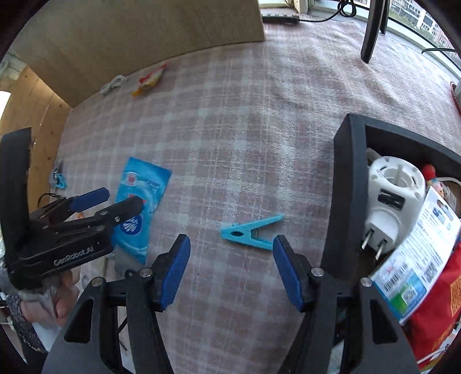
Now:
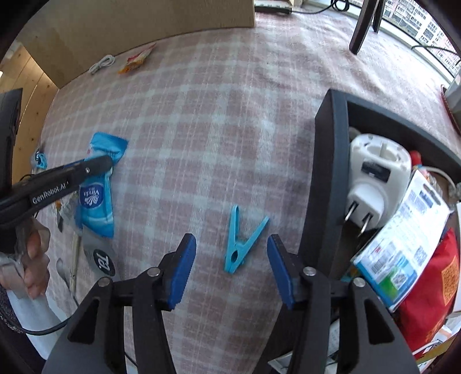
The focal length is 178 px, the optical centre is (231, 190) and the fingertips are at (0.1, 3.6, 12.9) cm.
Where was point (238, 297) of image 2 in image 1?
[263, 311]
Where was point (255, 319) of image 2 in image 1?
[278, 331]
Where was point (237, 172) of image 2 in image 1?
[261, 199]
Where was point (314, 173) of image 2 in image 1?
[334, 197]
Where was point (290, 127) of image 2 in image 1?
[310, 152]
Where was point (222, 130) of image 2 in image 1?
[244, 156]
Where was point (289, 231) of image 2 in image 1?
[310, 252]
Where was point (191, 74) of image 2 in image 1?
[207, 97]
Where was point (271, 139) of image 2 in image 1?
[292, 164]
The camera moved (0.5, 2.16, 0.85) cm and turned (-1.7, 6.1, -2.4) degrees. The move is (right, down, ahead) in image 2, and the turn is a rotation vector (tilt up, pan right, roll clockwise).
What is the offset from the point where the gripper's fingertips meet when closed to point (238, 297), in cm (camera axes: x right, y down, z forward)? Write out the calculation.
In image 1: (263, 311)
Lens distortion: too large to triangulate
Depth by eye ≈ 14.8 cm
Right of the camera ≈ 0.7 cm
Down from the camera ≈ 10.2 cm
From the fingertips = (right, down, depth) - fingertips = (0.7, 10.2, 14.8) - (0.1, 3.6, 12.9) = (0.6, 6.6, 1.9) cm
Between the fingers? no
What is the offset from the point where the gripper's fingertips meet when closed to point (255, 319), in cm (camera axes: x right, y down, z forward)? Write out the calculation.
In image 1: (278, 331)
Lens distortion: too large to triangulate
Depth by eye ≈ 14.2 cm
Right of the camera ≈ 2.4 cm
Down from the camera ≈ 12.9 cm
From the fingertips = (right, down, depth) - fingertips = (2.4, 12.9, 14.2) - (0.1, 3.6, 12.9) = (2.3, 9.3, 1.3) cm
Between the fingers? no
